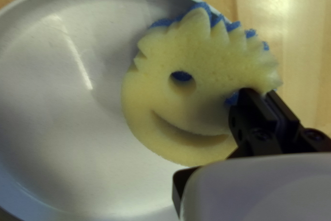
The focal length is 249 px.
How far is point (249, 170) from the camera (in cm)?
7.4
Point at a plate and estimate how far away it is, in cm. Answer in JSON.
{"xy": [37, 110], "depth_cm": 20.3}
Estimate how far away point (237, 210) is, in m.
0.065
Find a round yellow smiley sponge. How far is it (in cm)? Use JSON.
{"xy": [183, 114], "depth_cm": 16.2}
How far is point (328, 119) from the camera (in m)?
0.255
